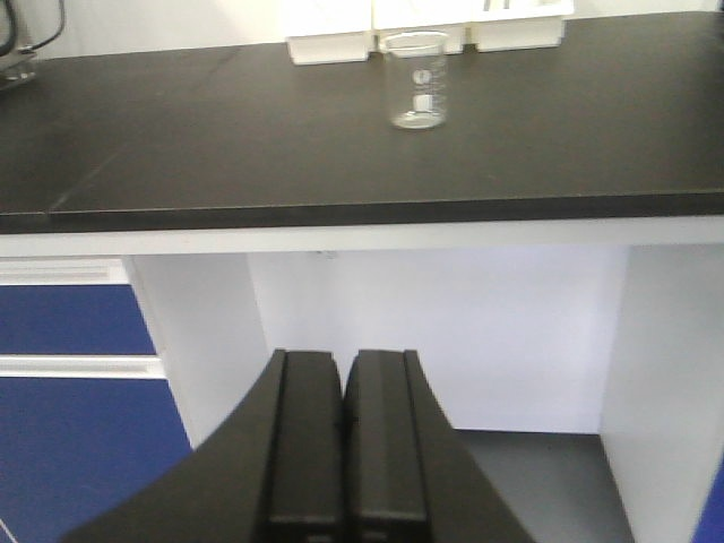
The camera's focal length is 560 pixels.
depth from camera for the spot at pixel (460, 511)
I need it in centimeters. 7.2cm
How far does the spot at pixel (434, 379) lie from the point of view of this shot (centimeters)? 128.5cm
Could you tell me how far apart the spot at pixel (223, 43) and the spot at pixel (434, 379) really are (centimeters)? 86.6cm
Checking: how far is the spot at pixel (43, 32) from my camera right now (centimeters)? 118.3cm
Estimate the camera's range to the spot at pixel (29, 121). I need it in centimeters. 84.7cm
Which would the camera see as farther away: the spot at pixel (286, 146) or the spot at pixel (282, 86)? The spot at pixel (282, 86)
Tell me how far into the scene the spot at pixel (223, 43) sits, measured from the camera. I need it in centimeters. 117.1cm
